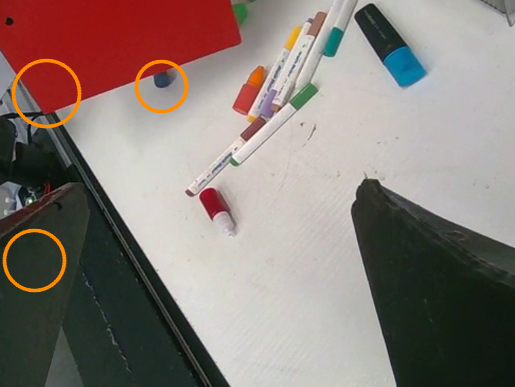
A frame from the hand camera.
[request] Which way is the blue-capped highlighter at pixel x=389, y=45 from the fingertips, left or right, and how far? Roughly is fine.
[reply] Right: 16 cm.
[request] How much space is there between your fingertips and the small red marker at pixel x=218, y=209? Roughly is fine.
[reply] 34 cm.
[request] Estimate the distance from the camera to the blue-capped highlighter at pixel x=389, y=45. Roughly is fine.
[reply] 43 cm.
